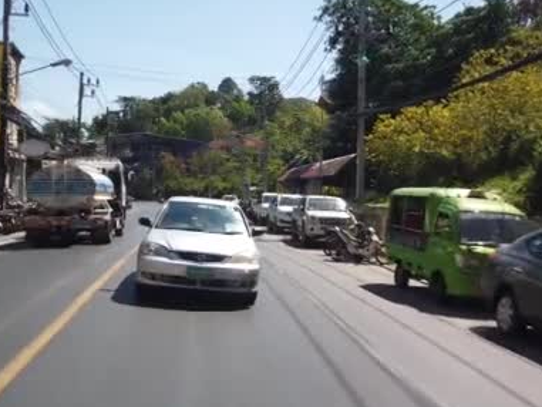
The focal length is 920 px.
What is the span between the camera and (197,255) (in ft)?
42.1

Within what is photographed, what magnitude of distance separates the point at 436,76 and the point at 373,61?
608cm

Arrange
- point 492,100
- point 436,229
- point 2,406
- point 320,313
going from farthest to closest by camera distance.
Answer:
point 492,100
point 436,229
point 320,313
point 2,406

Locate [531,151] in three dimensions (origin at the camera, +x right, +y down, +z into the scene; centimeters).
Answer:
(791, -158, 2789)

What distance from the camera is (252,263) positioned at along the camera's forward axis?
43.1ft

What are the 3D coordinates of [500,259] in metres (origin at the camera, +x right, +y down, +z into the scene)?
(2.98, 0.73, 11.98)

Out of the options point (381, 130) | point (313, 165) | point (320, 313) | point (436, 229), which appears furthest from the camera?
point (313, 165)

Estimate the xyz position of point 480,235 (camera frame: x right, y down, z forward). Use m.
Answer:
(3.43, 0.53, 15.09)

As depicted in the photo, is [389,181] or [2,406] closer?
[2,406]

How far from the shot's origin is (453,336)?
11.7 metres

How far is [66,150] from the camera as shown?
2325 inches

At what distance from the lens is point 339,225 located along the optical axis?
104 ft

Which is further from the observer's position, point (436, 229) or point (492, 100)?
point (492, 100)

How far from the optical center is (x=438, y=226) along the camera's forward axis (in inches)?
622

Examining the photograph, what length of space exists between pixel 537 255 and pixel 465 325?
87.5 inches

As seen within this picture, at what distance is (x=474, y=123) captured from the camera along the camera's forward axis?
31.6 metres

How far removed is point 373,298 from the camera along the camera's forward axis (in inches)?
628

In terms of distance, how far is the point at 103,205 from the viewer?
1094 inches

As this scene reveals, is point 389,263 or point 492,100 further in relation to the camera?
point 492,100

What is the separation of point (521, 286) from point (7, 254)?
48.4 feet

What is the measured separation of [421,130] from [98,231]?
565 inches

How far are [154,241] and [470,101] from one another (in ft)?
69.8

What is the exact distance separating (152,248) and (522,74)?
21245 mm
